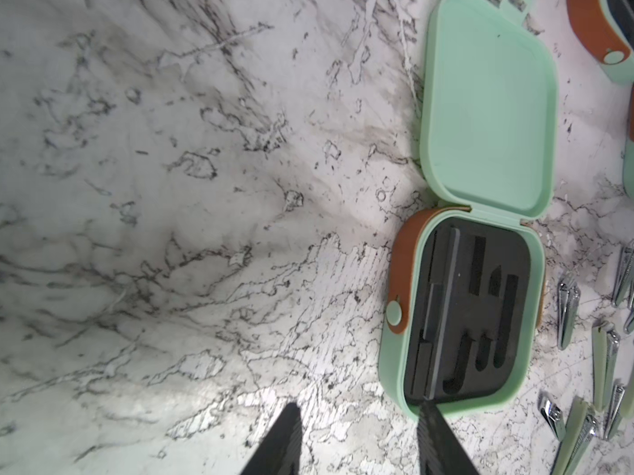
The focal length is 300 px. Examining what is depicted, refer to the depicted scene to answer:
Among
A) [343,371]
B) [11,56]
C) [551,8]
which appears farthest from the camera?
[551,8]

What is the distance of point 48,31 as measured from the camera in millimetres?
104

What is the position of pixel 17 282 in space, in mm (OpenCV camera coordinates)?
(-93, 14, 106)

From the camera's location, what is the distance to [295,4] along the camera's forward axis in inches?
5.05

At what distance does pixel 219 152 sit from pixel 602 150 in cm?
28.6

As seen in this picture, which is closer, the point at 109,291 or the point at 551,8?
the point at 109,291

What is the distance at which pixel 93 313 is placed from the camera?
0.113 m

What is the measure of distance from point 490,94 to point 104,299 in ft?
0.689

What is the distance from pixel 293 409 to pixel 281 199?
0.077m

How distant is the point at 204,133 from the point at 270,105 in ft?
0.092

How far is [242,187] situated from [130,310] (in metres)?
0.058

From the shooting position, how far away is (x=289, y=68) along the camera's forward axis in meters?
0.129

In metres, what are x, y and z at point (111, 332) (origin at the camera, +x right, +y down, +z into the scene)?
(-0.072, 0.032, 0.115)

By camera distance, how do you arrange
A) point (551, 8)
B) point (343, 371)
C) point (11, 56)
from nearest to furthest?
point (11, 56), point (343, 371), point (551, 8)

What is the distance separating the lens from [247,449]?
135mm

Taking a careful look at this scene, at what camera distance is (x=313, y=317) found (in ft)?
0.465

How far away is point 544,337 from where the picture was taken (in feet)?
0.685

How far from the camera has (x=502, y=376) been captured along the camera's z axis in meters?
0.175

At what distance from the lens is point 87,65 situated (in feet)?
0.354

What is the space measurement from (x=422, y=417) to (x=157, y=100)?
0.131 metres

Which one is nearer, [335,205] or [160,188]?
[160,188]

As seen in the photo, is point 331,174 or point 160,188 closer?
point 160,188

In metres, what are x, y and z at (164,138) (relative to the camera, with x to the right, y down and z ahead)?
(-0.054, -0.033, 0.117)
